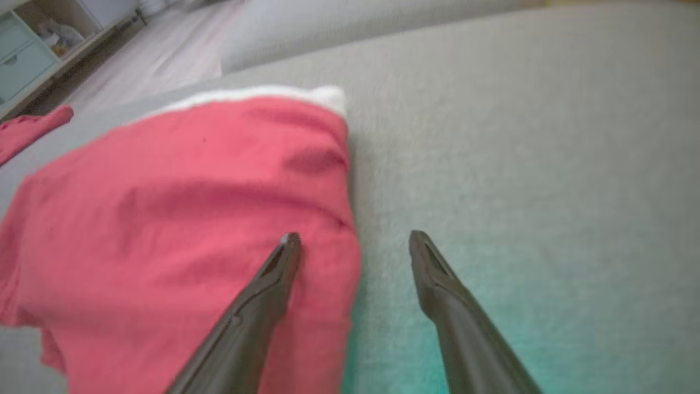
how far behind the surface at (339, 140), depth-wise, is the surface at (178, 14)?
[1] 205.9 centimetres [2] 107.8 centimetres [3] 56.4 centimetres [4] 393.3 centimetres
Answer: [1] 205.9 centimetres
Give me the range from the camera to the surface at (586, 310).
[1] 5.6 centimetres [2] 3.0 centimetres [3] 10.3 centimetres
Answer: [3] 10.3 centimetres
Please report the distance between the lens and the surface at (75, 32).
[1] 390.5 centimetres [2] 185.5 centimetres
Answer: [2] 185.5 centimetres
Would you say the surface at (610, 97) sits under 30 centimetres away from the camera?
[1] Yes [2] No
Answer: [1] Yes
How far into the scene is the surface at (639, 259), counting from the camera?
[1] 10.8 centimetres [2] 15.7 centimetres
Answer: [1] 10.8 centimetres
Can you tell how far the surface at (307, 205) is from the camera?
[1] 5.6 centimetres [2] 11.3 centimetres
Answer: [2] 11.3 centimetres
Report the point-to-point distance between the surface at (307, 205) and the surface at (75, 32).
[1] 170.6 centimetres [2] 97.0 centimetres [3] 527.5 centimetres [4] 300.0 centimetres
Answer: [4] 300.0 centimetres
